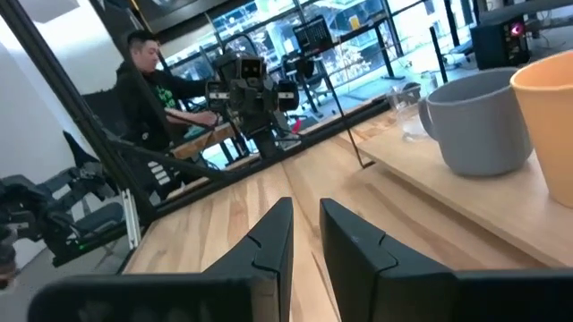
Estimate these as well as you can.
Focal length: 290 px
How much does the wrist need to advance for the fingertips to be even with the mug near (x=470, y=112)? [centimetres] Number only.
17.0

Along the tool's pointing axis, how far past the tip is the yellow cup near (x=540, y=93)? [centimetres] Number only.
10.0

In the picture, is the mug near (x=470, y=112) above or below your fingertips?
above

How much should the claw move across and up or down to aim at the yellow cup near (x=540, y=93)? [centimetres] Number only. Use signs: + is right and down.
15.8, -3.0

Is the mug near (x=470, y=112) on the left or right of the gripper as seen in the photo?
right

